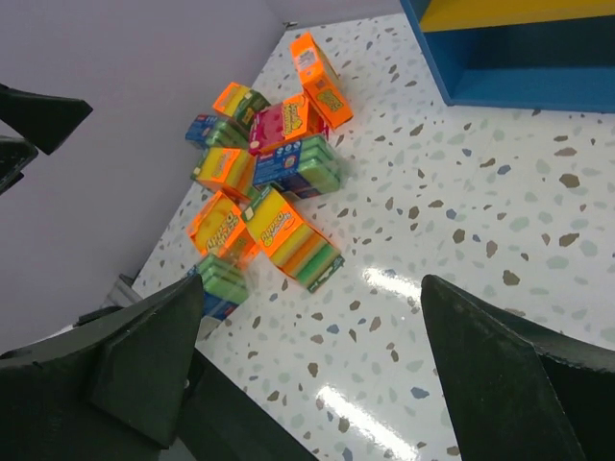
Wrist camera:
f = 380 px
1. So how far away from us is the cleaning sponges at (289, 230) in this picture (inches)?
20.3 in
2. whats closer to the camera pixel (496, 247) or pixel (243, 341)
pixel (496, 247)
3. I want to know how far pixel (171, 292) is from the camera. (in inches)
4.6 in
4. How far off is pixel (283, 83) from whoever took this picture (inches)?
32.0 in
